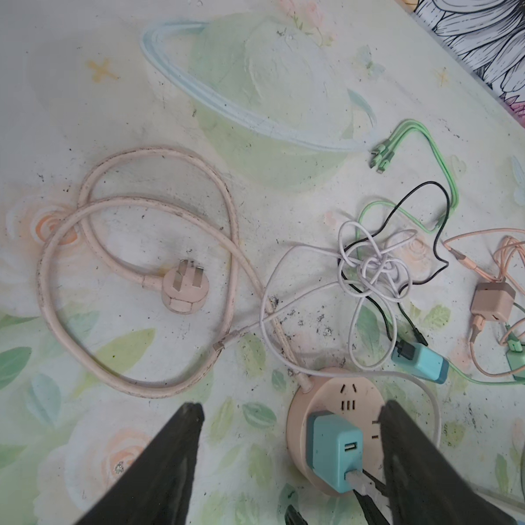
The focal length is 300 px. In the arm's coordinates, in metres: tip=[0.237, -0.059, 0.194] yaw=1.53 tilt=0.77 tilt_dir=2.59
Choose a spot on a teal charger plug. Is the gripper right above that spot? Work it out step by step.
Teal charger plug: at (335, 438)
Spot straight below the gripper: (198, 353)
Gap right in the picture ≈ 0.092 m
Gap up in the picture ≈ -0.056 m
Picture right, in the arm's axes = (cos(yaw), sin(yaw)) = (cos(1.53), sin(1.53)) = (0.041, 0.999)
Picture up, in the arm's axes = (-sin(yaw), cos(yaw)) = (-0.999, 0.041)
Move = gap right · picture right + gap up · picture up = 0.092 · (0.041, 0.999) + (-0.056) · (-0.999, 0.041) = (0.060, 0.090) m
Target = tip + move = (0.237, -0.059) + (0.060, 0.090) = (0.297, 0.031) m
Length of the move = √(0.060² + 0.090²) = 0.108 m
Lined up (within 0.02 m)? 0.108 ≥ 0.02, so no
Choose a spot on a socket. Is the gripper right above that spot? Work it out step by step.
Socket: at (347, 396)
Spot straight below the gripper: (198, 353)
Gap right in the picture ≈ 0.135 m
Gap up in the picture ≈ -0.043 m
Picture right, in the arm's axes = (cos(yaw), sin(yaw)) = (cos(1.53), sin(1.53)) = (0.041, 0.999)
Picture up, in the arm's axes = (-sin(yaw), cos(yaw)) = (-0.999, 0.041)
Move = gap right · picture right + gap up · picture up = 0.135 · (0.041, 0.999) + (-0.043) · (-0.999, 0.041) = (0.048, 0.133) m
Target = tip + move = (0.237, -0.059) + (0.048, 0.133) = (0.285, 0.074) m
Length of the move = √(0.048² + 0.133²) = 0.141 m
Lined up (within 0.02 m)? 0.141 ≥ 0.02, so no
